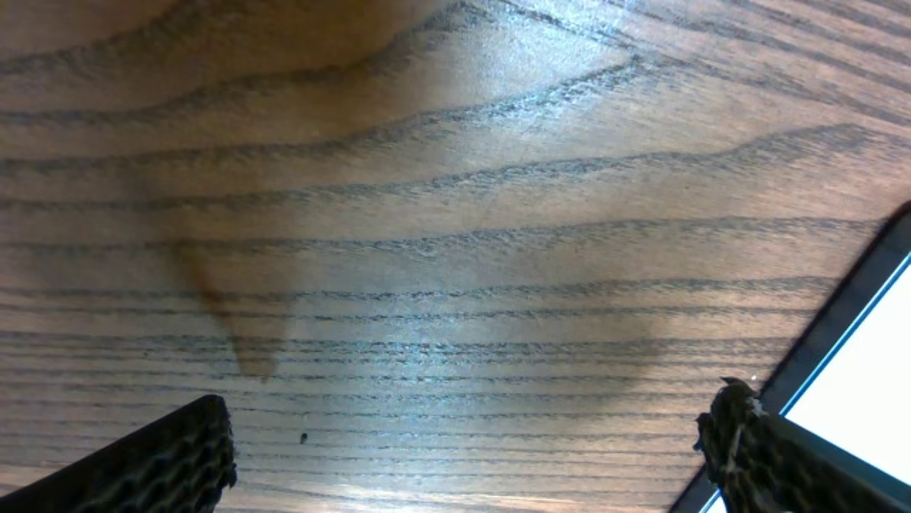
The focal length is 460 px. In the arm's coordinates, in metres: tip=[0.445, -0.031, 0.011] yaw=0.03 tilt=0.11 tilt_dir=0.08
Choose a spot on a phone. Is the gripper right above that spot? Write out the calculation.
Phone: at (836, 389)
Going straight down, the gripper lands at: (444, 365)
Offset right in the picture ≈ 0.107 m
Offset up in the picture ≈ -0.014 m
Picture right, in the arm's axes = (cos(yaw), sin(yaw)) = (cos(0.03), sin(0.03)) = (1.000, 0.030)
Picture up, in the arm's axes = (-sin(yaw), cos(yaw)) = (-0.030, 1.000)
Move = offset right · picture right + offset up · picture up = 0.107 · (1.000, 0.030) + (-0.014) · (-0.030, 1.000) = (0.107, -0.011) m
Goal = tip + move = (0.445, -0.031) + (0.107, -0.011) = (0.552, -0.042) m
Distance to move = √(0.107² + (-0.011)²) = 0.108 m
Lined up (within 0.02 m)? 0.108 ≥ 0.02, so no
